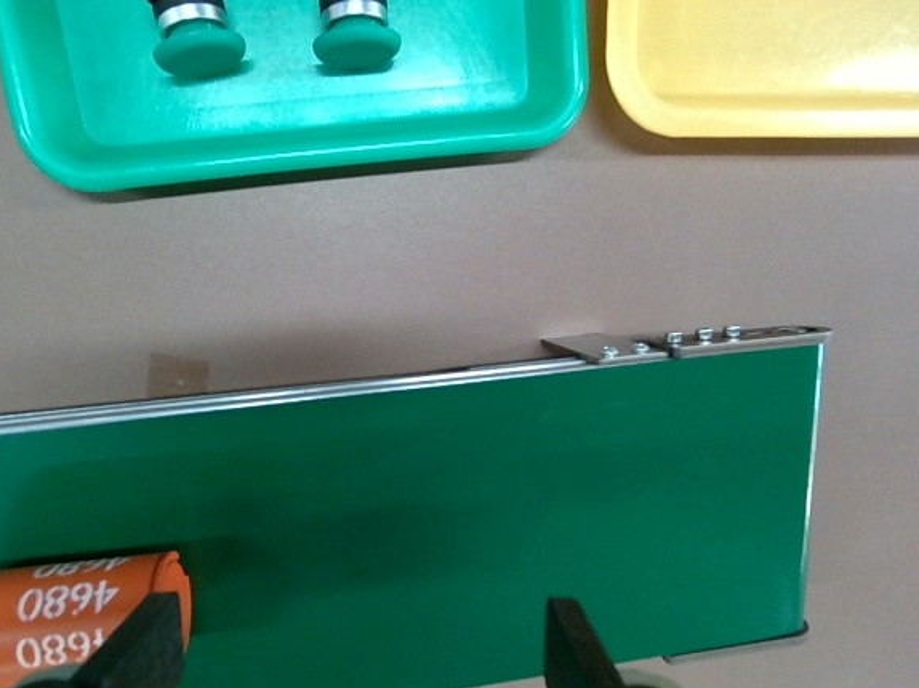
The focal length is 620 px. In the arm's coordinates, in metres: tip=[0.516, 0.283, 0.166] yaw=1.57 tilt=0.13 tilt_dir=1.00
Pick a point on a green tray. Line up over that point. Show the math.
Green tray: at (487, 76)
Spot straight below the gripper: (356, 483)
Error right in the picture ≈ 0.071 m
Error up in the picture ≈ 0.181 m
Picture right, in the arm's axes = (cos(yaw), sin(yaw)) = (cos(1.57), sin(1.57)) = (0.001, 1.000)
Picture up, in the arm's axes = (-sin(yaw), cos(yaw)) = (-1.000, 0.001)
Move = error right × picture right + error up × picture up = 0.071 × (0.001, 1.000) + 0.181 × (-1.000, 0.001) = (-0.181, 0.071) m
Goal = tip + move = (0.516, 0.283) + (-0.181, 0.071) = (0.335, 0.354) m
Length of the move = √((-0.181)² + 0.071²) = 0.194 m
Lined up already (within 0.02 m)? 0.194 ≥ 0.02, so no
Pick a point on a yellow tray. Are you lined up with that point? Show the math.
Yellow tray: at (700, 68)
Spot straight below the gripper: (356, 483)
Error right in the picture ≈ 0.180 m
Error up in the picture ≈ 0.187 m
Picture right, in the arm's axes = (cos(yaw), sin(yaw)) = (cos(1.57), sin(1.57)) = (0.001, 1.000)
Picture up, in the arm's axes = (-sin(yaw), cos(yaw)) = (-1.000, 0.001)
Move = error right × picture right + error up × picture up = 0.180 × (0.001, 1.000) + 0.187 × (-1.000, 0.001) = (-0.187, 0.180) m
Goal = tip + move = (0.516, 0.283) + (-0.187, 0.180) = (0.329, 0.463) m
Length of the move = √((-0.187)² + 0.180²) = 0.260 m
Lined up (within 0.02 m)? 0.260 ≥ 0.02, so no
